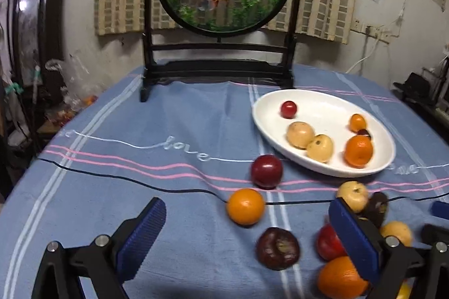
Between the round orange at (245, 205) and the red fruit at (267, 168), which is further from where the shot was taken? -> red fruit
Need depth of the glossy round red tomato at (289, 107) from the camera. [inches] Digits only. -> 14.1
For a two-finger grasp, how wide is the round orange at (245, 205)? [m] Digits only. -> 0.036
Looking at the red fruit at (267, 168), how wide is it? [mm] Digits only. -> 36
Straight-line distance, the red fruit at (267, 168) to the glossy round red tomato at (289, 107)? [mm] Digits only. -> 170
